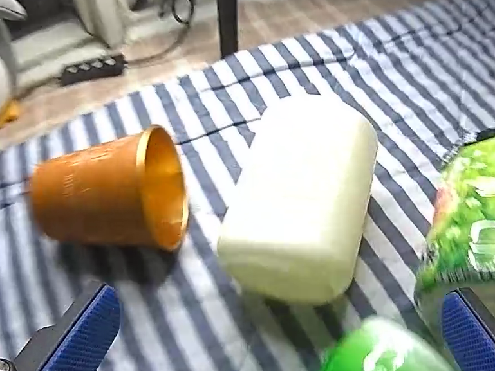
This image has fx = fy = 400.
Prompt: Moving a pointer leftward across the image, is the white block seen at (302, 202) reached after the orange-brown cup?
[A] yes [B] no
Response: B

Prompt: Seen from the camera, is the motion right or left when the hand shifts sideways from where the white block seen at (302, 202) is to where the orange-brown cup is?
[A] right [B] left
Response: B

